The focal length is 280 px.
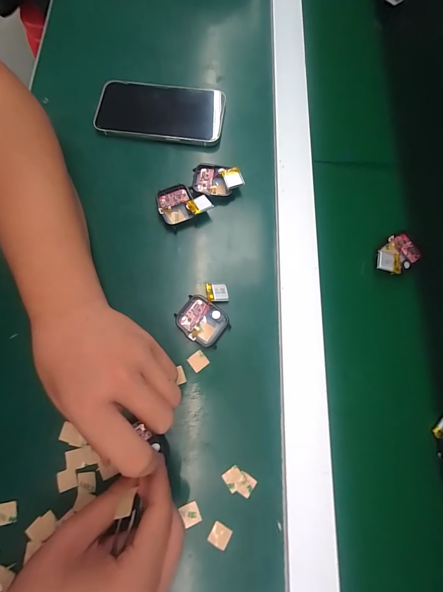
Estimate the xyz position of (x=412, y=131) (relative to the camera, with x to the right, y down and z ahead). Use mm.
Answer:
(843, -741, 1260)

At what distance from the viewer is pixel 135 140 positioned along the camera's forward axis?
30.7 cm

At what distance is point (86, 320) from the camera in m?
0.211

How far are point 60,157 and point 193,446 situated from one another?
11.72 inches

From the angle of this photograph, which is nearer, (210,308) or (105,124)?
(210,308)

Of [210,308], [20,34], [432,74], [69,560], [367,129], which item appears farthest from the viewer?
[367,129]

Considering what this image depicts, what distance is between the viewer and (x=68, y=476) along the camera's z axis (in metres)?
0.244

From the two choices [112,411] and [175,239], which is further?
[175,239]

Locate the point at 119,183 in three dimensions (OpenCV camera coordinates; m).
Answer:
(-0.114, -0.125, 0.295)

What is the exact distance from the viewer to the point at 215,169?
0.294m

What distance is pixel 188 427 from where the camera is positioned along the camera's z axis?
0.845ft

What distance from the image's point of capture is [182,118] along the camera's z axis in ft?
1.005

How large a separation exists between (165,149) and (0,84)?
0.510ft

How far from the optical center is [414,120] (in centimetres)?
122.4

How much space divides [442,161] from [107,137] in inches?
61.70

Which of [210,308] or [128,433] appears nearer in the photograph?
[128,433]

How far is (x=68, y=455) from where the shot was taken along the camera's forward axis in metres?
0.247

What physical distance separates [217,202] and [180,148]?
0.082m

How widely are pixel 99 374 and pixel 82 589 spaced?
0.110 meters

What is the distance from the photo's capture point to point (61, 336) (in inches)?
7.89

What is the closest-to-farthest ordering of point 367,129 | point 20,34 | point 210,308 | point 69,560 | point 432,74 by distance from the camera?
point 69,560, point 210,308, point 20,34, point 432,74, point 367,129

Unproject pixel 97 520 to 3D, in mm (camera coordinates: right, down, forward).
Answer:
(-85, 149, 197)

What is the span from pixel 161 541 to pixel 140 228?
25.2 centimetres
